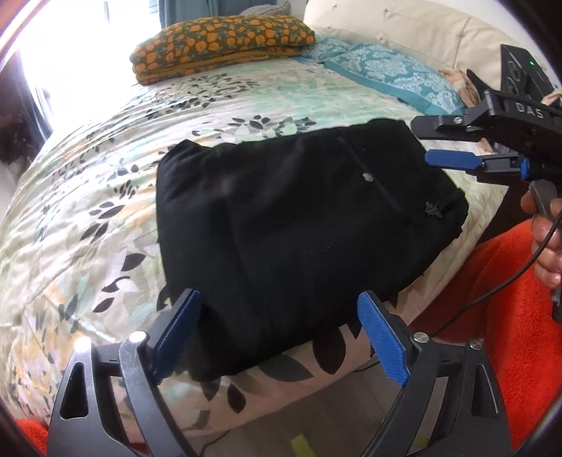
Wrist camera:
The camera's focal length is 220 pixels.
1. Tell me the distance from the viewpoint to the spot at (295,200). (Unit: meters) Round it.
0.18
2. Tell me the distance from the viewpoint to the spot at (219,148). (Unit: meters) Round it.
0.22
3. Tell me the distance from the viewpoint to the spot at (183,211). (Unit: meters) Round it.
0.18
